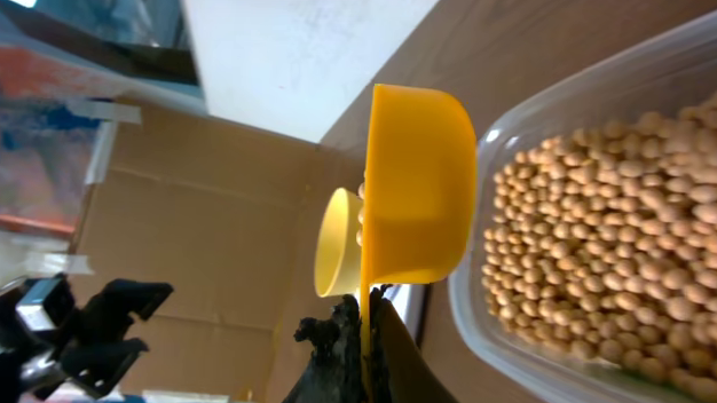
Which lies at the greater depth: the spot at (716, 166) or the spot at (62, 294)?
spot at (62, 294)

